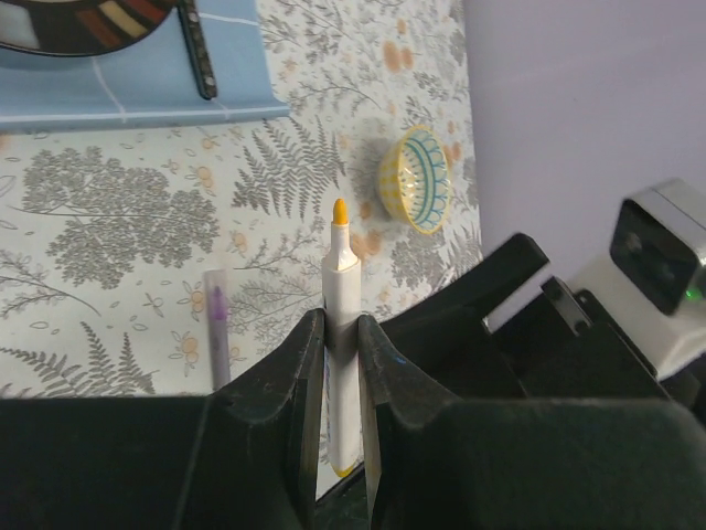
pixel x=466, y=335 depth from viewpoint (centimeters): 22.8
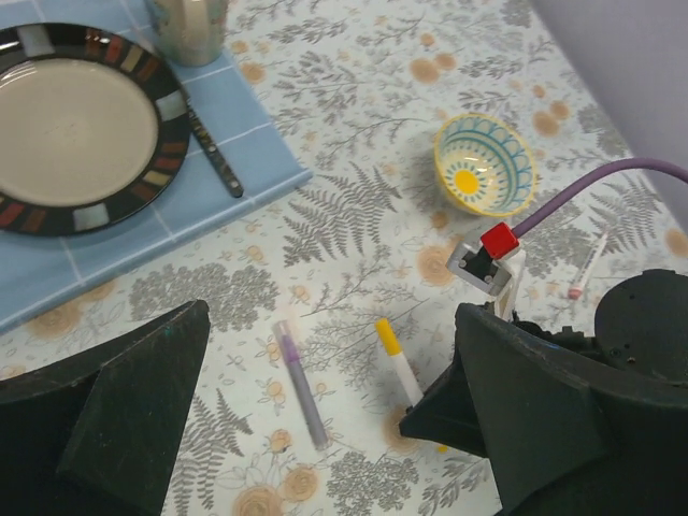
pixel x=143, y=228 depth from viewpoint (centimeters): 39.0
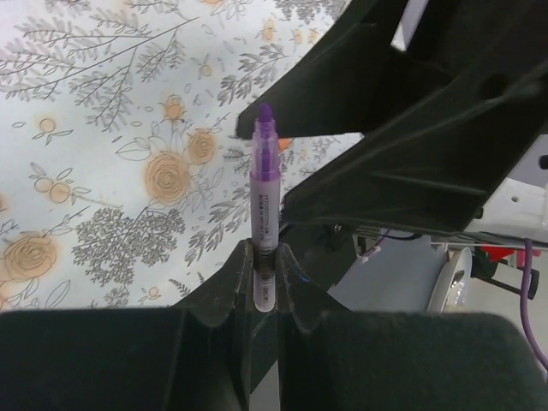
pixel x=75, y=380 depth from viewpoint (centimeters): 3.0
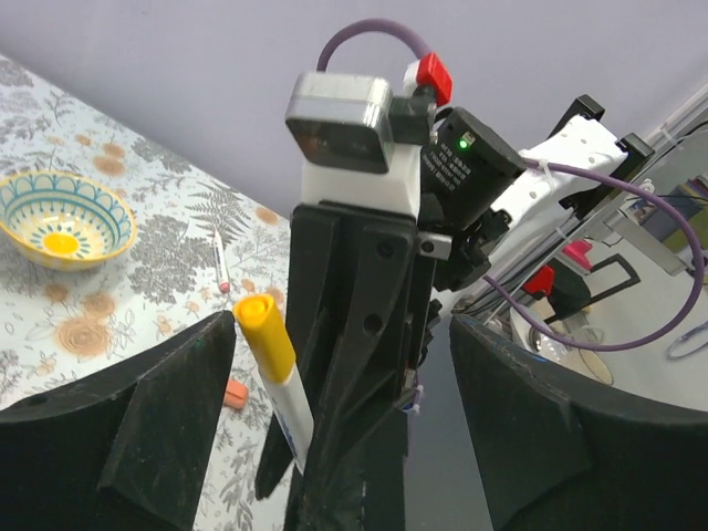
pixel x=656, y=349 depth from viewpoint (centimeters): 220.8
